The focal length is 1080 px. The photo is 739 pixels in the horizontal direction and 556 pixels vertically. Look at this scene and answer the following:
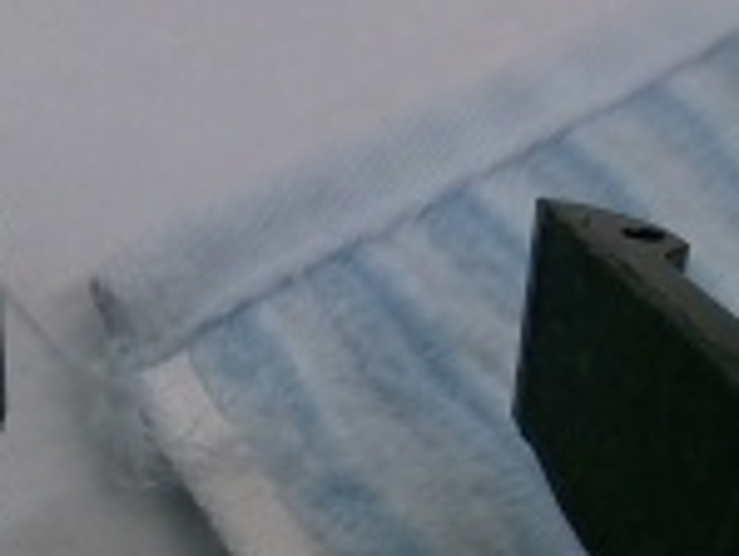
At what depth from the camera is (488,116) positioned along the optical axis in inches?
6.14

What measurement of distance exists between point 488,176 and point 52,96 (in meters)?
0.06

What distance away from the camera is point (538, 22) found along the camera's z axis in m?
0.17

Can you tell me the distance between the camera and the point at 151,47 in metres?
0.15

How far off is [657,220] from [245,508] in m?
0.07

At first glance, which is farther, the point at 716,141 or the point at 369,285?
the point at 716,141

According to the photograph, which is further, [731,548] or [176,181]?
[176,181]

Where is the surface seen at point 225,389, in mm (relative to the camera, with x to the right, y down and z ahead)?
(-16, 13, 121)

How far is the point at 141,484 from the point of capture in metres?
0.12

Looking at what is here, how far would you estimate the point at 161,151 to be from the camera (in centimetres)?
13.8

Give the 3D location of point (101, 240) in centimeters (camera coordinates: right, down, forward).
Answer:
(-3.3, -0.5, 12.9)

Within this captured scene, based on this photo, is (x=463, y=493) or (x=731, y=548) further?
(x=463, y=493)

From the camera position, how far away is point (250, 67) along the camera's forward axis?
0.490 ft

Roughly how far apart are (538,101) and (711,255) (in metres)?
0.03

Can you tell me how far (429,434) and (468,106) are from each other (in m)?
0.07

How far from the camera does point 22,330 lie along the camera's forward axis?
120 millimetres

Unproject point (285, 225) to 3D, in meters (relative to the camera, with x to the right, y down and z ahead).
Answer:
(-0.011, -0.007, 0.136)

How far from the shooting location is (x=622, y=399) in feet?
0.30

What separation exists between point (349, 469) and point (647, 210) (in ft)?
0.20

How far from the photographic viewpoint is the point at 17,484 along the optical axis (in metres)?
0.11

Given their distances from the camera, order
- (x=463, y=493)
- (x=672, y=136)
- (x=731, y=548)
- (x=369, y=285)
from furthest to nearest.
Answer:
(x=672, y=136), (x=369, y=285), (x=463, y=493), (x=731, y=548)

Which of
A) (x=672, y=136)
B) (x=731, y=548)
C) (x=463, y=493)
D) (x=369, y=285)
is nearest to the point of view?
(x=731, y=548)

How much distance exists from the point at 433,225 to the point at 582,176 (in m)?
0.03
